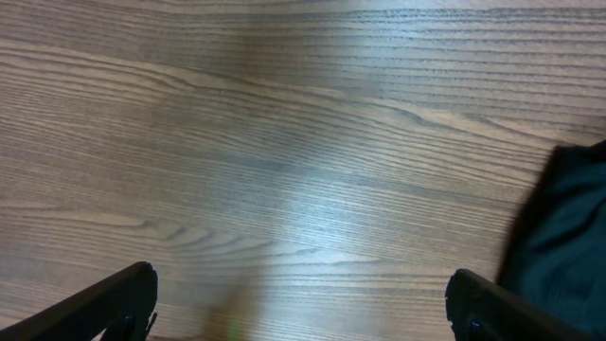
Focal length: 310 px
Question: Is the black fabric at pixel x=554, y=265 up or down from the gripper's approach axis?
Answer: You'd move down.

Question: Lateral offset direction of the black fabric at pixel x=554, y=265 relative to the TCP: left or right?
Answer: Right, no doubt.

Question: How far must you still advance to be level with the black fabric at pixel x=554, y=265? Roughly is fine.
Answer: It's 14 centimetres.

